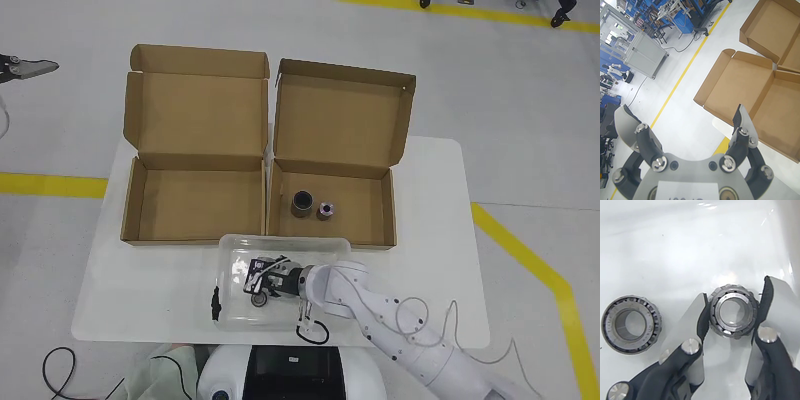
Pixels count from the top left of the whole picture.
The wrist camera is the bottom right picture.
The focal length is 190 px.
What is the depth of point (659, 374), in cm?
7.3
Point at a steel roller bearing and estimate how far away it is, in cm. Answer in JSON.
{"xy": [733, 316], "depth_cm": 12.6}
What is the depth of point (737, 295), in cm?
11.8
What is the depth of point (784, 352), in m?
0.079
